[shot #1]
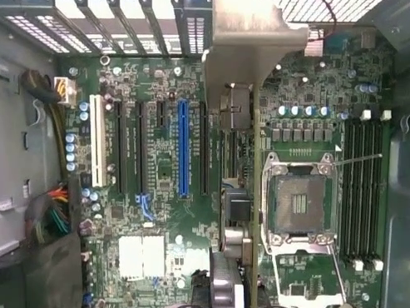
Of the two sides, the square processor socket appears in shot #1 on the right.
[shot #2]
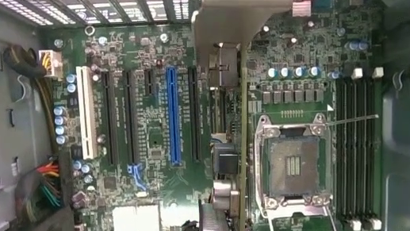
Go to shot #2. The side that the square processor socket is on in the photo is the right.
